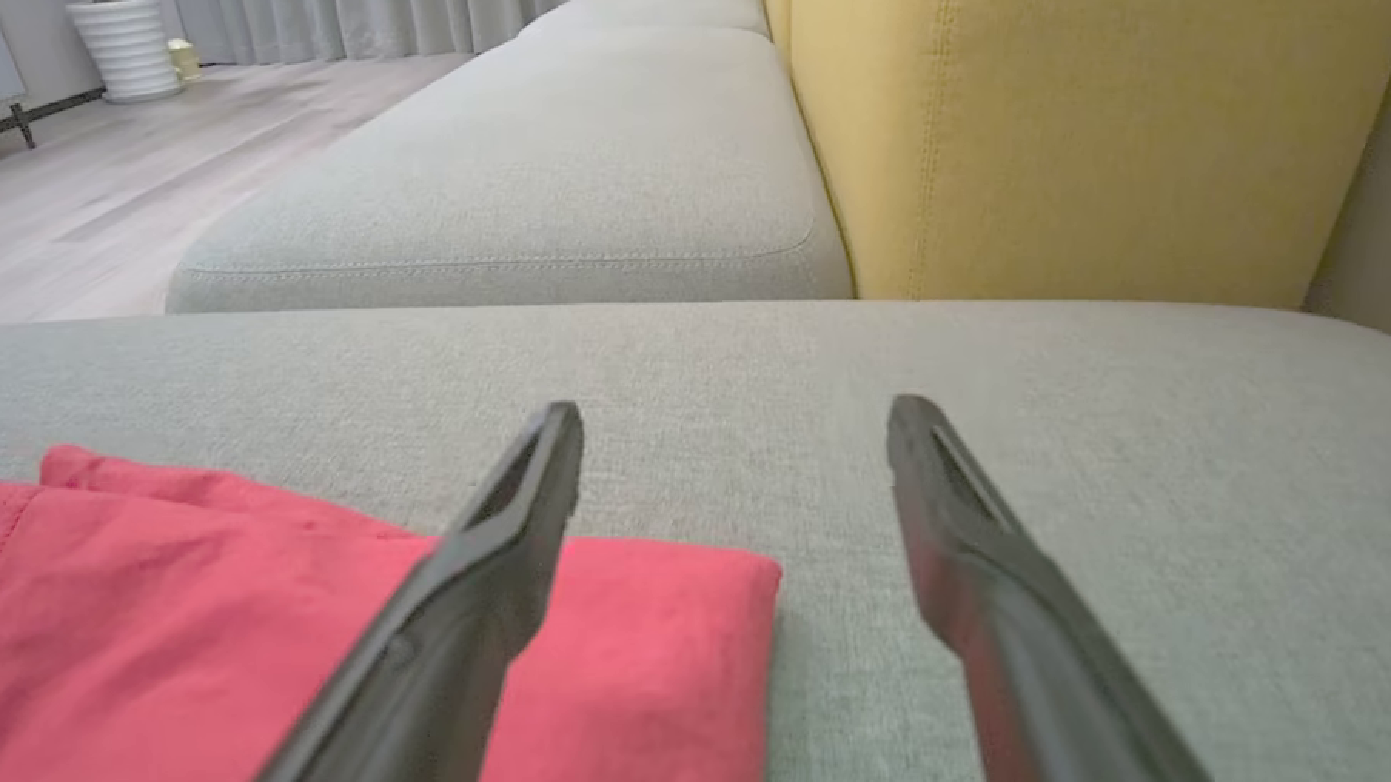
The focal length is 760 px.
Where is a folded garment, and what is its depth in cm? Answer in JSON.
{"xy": [197, 624], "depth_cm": 17.1}
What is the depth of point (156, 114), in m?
2.698
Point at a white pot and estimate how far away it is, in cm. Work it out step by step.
Position in the image: (130, 46)
Edges: (92, 59), (165, 36)
Size in pixels = √((165 − 92)² + (59 − 36)²) = 77 px
Physical size ≈ 27.9 cm
Distance from the camera = focal length × physical size / size in pixels = 760 × 27.9 / 77 = 275.4 cm
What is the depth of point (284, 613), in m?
0.175
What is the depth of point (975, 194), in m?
0.493
